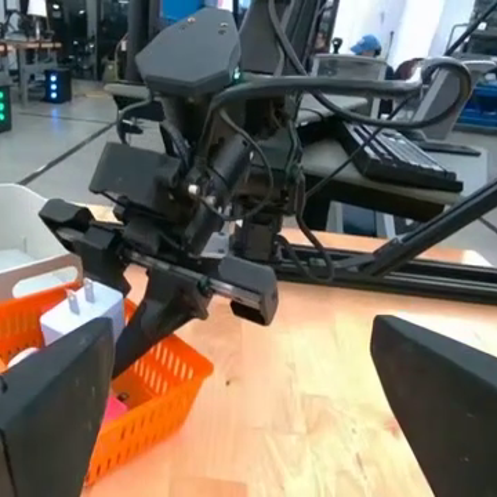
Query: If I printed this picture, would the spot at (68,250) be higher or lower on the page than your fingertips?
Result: higher
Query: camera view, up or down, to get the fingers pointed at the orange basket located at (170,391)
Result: down
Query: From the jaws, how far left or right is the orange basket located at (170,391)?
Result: left: 2.9cm
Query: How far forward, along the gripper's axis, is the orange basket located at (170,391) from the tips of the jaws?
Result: roughly 13.6cm
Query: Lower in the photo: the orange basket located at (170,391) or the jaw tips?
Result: the orange basket located at (170,391)
